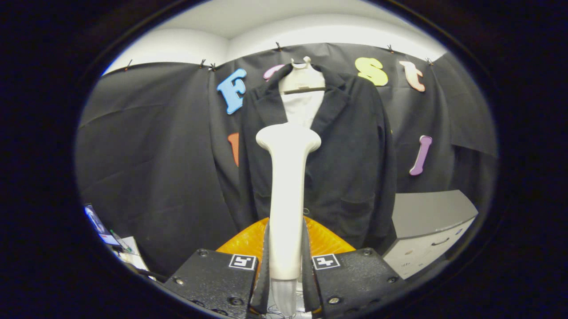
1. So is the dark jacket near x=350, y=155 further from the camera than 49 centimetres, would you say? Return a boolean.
False
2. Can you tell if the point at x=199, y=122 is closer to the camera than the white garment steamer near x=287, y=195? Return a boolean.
False
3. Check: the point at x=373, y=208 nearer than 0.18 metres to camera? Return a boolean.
False
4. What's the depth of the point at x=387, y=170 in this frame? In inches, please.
Its depth is about 12.3 inches.
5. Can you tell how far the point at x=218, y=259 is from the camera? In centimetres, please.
Depth: 5.6 centimetres.
